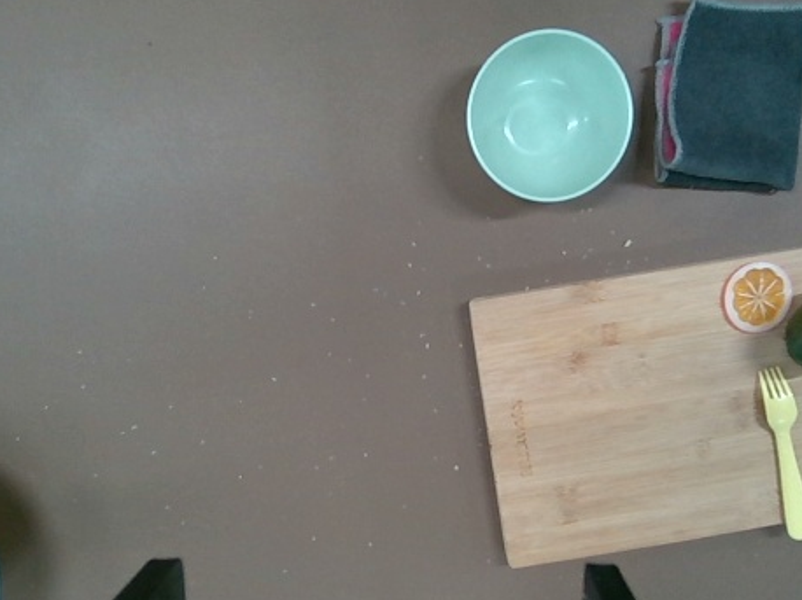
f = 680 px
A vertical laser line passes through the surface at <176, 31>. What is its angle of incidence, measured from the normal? 0°
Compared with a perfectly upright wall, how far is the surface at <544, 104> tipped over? 78°
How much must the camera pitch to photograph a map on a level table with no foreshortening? 7°
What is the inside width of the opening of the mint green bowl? 10.9 cm
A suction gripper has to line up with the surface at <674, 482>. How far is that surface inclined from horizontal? 1°
